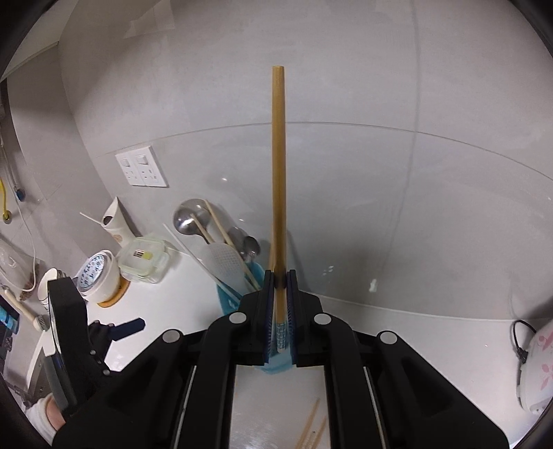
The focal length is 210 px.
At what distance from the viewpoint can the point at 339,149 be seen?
201mm

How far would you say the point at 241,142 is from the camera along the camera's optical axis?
241 millimetres

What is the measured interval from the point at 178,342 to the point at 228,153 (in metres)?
0.24

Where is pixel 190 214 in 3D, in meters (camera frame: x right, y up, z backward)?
(-0.138, 0.016, -0.302)

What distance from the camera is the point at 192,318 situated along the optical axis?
1.378 feet

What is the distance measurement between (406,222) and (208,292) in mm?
438

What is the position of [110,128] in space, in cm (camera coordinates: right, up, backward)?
(-37.6, 21.1, -31.7)

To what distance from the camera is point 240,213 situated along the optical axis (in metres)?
0.34

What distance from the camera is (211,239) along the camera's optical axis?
0.30 meters

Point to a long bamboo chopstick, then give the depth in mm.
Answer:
(278, 172), 98 mm

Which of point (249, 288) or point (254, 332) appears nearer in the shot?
point (254, 332)

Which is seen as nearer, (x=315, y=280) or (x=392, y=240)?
(x=392, y=240)

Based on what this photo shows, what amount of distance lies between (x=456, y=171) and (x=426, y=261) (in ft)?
0.48

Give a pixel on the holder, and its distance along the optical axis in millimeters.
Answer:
(226, 300), 321 millimeters

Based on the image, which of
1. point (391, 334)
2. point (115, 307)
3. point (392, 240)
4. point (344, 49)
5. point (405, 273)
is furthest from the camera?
point (115, 307)

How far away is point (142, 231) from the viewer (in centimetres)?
63.2

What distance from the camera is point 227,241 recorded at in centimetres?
31.9

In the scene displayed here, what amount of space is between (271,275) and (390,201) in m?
0.17

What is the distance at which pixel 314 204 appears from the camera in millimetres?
265
